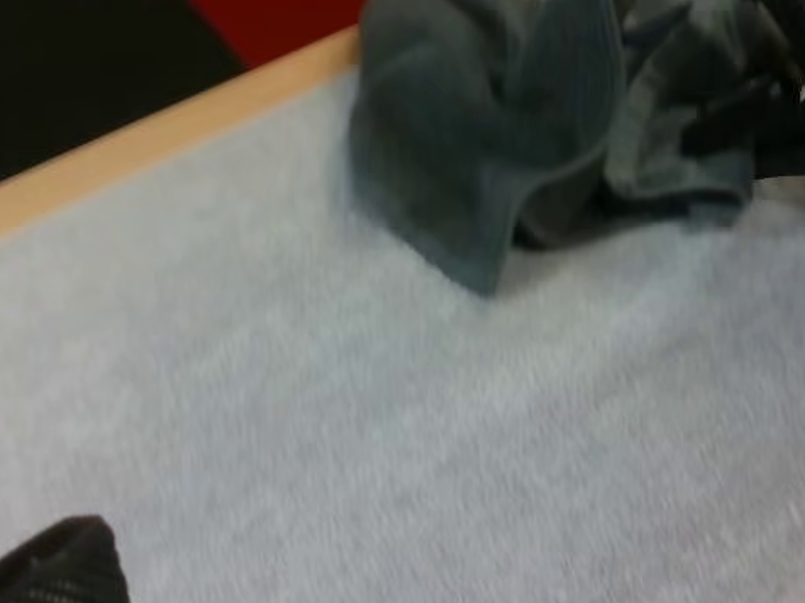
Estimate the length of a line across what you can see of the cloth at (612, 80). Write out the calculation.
True size ≈ 23.2 cm
Edge pixels: (352, 155), (759, 39)
Apparent size = √((759 − 352)² + (155 − 39)²) = 423 px
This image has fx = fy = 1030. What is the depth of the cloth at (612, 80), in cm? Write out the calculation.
Distance = focal length × true size ÷ apparent size = 1030 × 23.2 ÷ 423 = 56.5 cm
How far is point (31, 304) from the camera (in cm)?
53.1
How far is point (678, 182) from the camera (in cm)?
54.4
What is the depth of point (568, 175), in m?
0.53
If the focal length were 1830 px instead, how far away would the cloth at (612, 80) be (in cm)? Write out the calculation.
Distance = focal length × true size ÷ apparent size = 1830 × 23.2 ÷ 423 = 100.4 cm
